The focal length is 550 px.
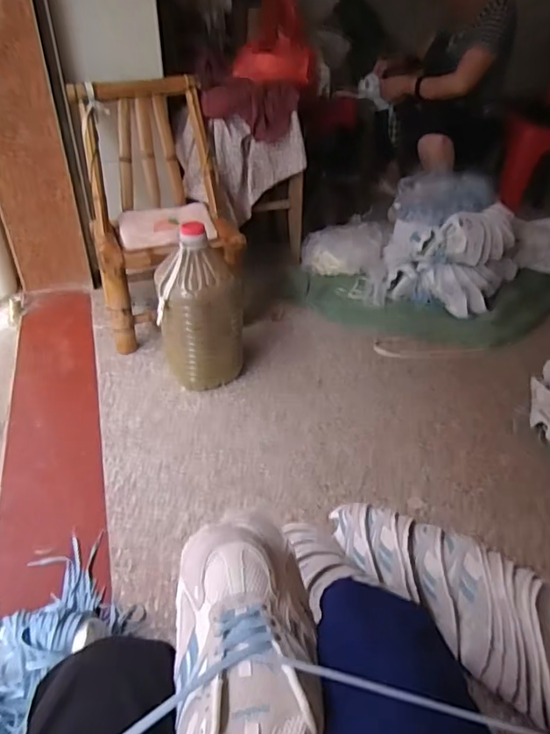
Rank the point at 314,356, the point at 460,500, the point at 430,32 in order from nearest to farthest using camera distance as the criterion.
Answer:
the point at 460,500 → the point at 314,356 → the point at 430,32

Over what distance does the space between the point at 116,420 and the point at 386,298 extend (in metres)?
0.897

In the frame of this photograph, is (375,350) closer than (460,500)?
No

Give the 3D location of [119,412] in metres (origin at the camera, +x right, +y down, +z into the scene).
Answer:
(-0.388, 0.113, 1.362)

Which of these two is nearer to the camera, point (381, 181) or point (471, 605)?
point (471, 605)

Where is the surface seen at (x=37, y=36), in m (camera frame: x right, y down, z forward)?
(-0.585, -0.814, 1.343)

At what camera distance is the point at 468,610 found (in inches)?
34.32

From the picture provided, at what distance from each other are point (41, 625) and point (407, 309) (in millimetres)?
1312

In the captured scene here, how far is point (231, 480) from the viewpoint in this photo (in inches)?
47.25

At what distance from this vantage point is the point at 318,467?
122.6 centimetres

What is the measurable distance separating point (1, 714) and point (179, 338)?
0.813 meters

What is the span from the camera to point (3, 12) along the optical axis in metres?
1.297

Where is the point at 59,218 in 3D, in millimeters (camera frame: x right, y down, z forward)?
(-647, -445, 1636)

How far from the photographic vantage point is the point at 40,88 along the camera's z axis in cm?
142.0

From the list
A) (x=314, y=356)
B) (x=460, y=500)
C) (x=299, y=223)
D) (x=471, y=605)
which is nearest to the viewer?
(x=471, y=605)

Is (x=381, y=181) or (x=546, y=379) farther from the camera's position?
(x=381, y=181)

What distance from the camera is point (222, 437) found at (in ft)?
4.262

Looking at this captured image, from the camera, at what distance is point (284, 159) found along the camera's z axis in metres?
1.657

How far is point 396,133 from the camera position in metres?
2.235

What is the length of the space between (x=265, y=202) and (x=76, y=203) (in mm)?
598

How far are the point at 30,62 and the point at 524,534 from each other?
160.5 cm

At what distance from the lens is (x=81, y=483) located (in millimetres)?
1207

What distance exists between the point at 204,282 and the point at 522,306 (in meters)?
1.008
